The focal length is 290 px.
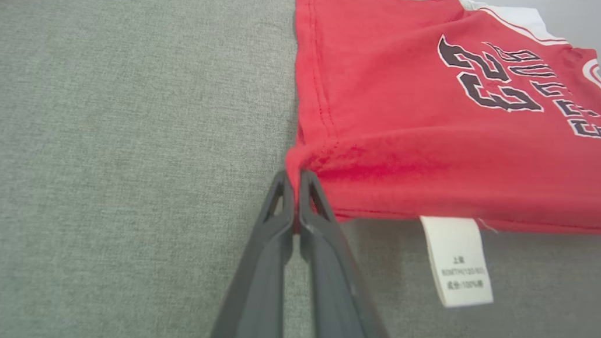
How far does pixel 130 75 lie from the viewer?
0.158 meters

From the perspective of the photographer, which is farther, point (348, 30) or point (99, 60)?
point (348, 30)

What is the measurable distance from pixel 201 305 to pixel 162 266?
0.076ft

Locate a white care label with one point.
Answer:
[457, 261]

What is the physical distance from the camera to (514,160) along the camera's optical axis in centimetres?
18.1

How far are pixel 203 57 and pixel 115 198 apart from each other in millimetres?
106

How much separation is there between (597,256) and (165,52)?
0.309 meters

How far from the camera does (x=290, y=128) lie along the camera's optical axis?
168mm

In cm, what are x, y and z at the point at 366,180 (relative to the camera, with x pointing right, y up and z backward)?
(3.6, -0.6, -15.4)

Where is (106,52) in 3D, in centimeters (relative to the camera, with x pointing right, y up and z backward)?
(-11.8, 7.1, -16.3)

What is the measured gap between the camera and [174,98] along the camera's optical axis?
0.516 feet

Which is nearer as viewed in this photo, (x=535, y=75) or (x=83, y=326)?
(x=83, y=326)

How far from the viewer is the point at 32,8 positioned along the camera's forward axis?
170 mm

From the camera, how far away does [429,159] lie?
0.165m

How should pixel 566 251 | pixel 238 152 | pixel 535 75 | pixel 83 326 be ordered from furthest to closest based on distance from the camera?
1. pixel 535 75
2. pixel 566 251
3. pixel 238 152
4. pixel 83 326

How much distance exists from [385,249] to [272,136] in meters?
0.085

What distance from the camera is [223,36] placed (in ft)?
0.649

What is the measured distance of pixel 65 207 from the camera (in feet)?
0.379
